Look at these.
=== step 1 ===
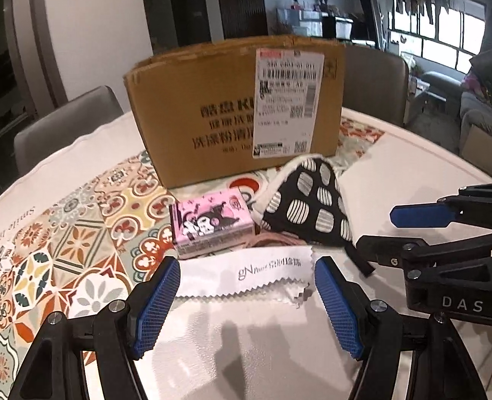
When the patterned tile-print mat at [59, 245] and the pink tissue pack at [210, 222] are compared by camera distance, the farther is the patterned tile-print mat.
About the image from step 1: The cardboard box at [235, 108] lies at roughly 23 cm from the camera.
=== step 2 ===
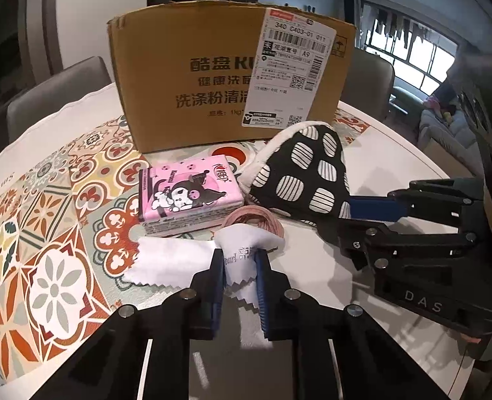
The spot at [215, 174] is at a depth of 14 cm.
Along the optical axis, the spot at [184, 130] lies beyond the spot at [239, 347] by 10 cm.
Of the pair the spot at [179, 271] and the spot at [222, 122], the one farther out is the spot at [222, 122].
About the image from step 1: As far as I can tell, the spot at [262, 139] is 26 cm from the camera.
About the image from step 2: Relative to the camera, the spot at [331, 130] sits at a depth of 15 cm.
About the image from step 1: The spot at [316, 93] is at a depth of 23 cm.
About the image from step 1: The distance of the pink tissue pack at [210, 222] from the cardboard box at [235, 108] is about 12 cm.
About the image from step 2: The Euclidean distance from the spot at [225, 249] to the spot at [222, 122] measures 13 cm.
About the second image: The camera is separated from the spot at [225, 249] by 12 cm.
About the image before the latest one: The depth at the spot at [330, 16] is 268 cm.
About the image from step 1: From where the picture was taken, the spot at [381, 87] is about 40 cm away.
